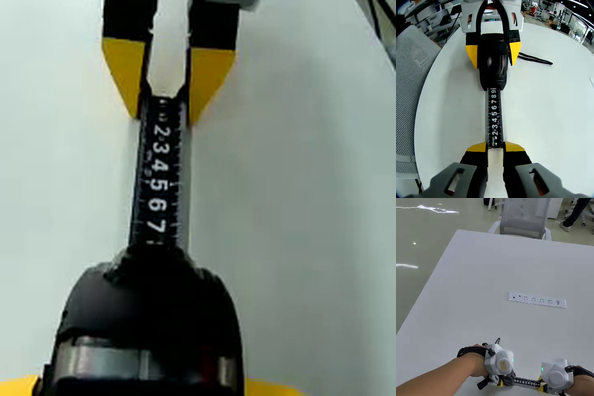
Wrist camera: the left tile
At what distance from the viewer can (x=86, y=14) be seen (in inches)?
9.29

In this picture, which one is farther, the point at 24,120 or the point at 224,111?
the point at 224,111

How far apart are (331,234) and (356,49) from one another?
6.95 inches

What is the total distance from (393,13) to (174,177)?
224.3 centimetres

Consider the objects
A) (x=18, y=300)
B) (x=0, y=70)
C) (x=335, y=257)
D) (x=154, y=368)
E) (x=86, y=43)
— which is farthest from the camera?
(x=86, y=43)

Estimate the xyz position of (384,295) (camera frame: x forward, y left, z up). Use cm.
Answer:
(17.3, -9.8, -4.9)

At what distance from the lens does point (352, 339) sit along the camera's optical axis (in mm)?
160

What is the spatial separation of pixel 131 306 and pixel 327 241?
0.441ft

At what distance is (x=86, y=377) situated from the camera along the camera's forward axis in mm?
62

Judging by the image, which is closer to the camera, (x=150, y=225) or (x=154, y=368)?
(x=154, y=368)

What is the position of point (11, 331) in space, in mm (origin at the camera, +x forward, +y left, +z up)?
(135, 76, -55)

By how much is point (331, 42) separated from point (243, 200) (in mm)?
173

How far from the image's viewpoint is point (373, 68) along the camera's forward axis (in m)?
0.264

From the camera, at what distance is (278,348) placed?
6.00 inches

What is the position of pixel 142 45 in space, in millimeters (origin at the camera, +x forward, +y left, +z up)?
(162, 24, 71)

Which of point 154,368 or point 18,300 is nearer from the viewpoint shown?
point 154,368

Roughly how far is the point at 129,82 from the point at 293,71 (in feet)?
0.394

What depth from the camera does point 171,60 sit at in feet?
0.735

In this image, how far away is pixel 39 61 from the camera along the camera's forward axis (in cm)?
20.7

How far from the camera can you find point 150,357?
0.216 ft

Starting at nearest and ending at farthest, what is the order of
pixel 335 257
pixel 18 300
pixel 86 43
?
1. pixel 18 300
2. pixel 335 257
3. pixel 86 43

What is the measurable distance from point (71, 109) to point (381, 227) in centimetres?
18.2

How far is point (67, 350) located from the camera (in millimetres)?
66
